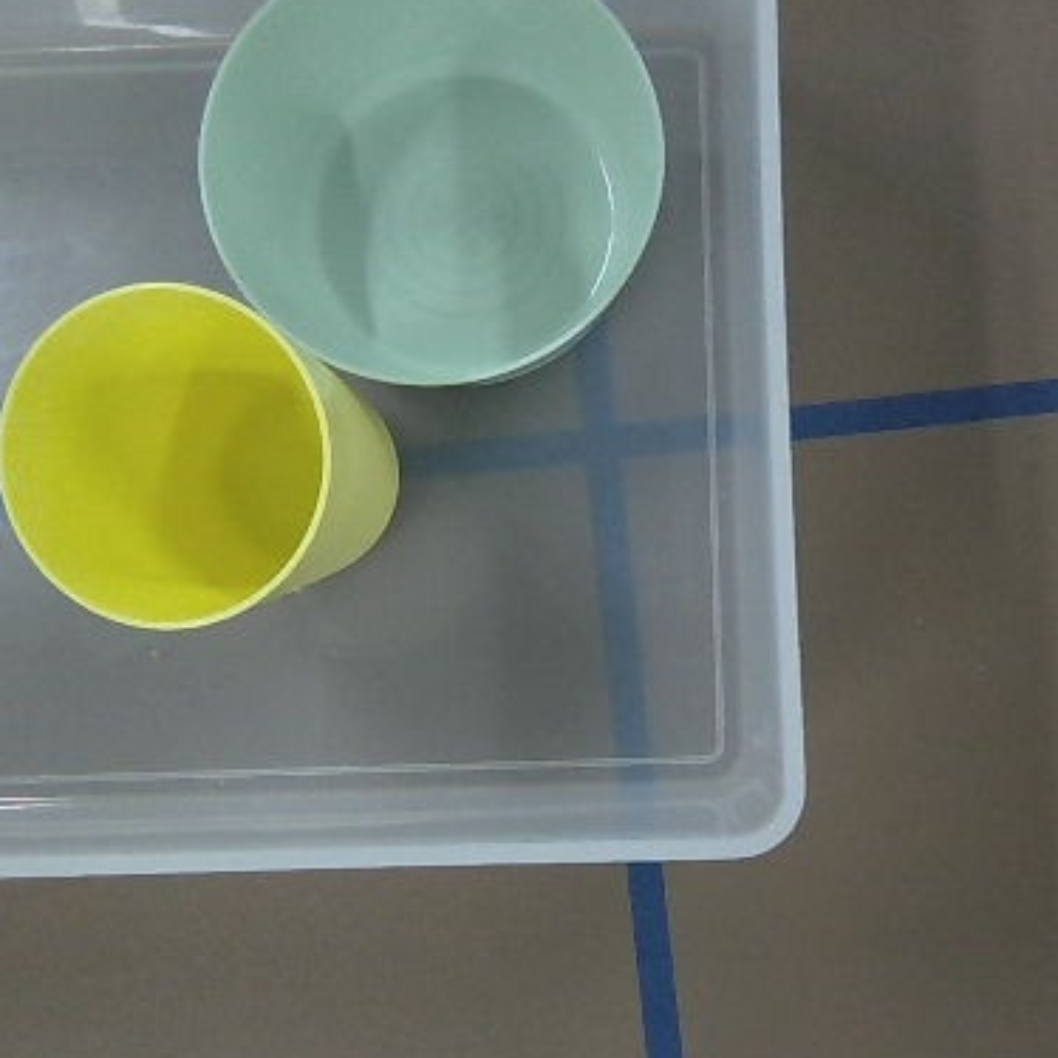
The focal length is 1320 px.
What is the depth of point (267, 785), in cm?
37.3
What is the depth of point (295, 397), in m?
0.376
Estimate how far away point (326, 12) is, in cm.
35.7
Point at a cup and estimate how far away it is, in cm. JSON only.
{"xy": [168, 459], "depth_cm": 35.4}
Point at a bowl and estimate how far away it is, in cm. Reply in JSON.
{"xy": [437, 162], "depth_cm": 38.2}
